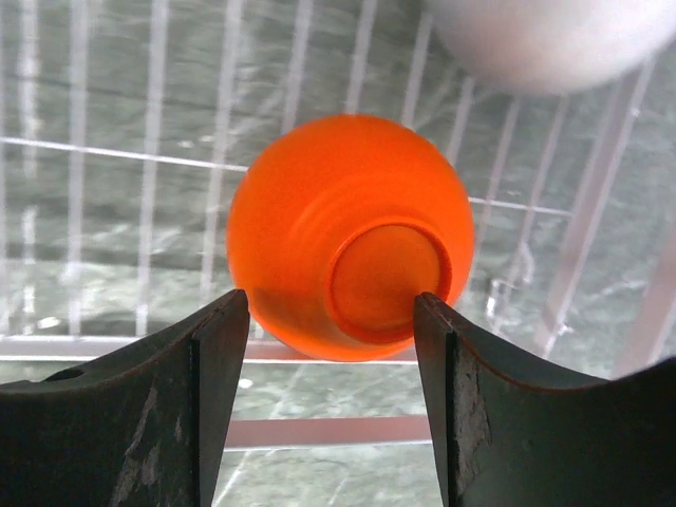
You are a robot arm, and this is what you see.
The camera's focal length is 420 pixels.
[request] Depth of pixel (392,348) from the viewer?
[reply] About 15.8 centimetres.
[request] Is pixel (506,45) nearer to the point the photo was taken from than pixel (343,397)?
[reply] Yes.
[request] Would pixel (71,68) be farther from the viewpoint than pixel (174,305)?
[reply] No.
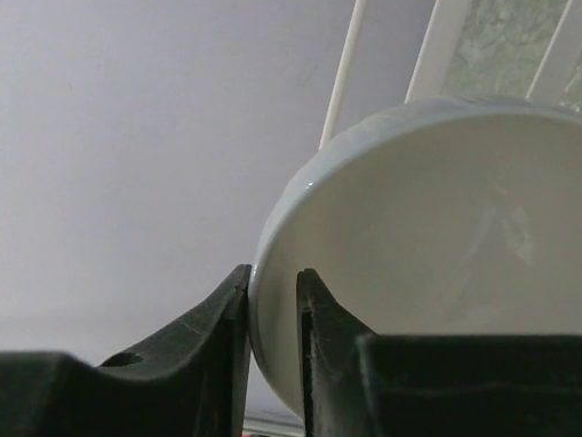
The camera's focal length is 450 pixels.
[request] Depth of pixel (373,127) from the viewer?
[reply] About 12.7 centimetres.
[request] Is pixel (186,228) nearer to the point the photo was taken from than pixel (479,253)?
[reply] No.
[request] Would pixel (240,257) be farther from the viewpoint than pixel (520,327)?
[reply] Yes.
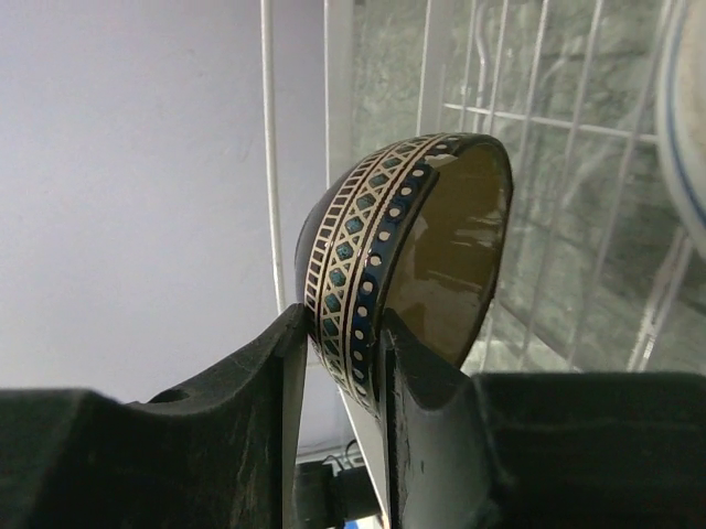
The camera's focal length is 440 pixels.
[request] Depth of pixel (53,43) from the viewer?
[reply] About 51.0 centimetres.
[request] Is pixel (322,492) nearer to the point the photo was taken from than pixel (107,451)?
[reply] No.
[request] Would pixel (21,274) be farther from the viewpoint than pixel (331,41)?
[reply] Yes.
